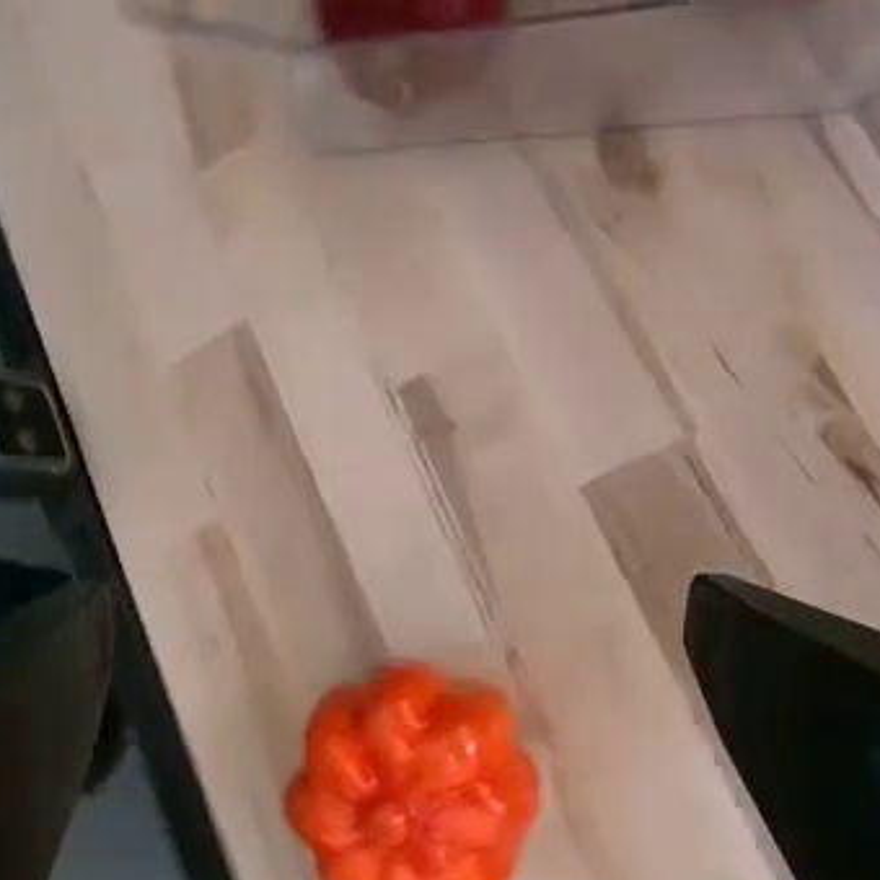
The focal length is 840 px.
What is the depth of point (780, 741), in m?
0.088
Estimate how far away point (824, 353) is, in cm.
27.2
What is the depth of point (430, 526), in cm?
31.2
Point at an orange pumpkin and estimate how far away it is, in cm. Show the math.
Location: (415, 785)
Opposite edges: (305, 756), (526, 832)
Size in pixels = √((526 − 305)² + (832 − 756)²) = 234 px
Physical size ≈ 7.1 cm
Depth = focal length × physical size ÷ size in pixels = 840 × 7.1 ÷ 234 = 25.5 cm
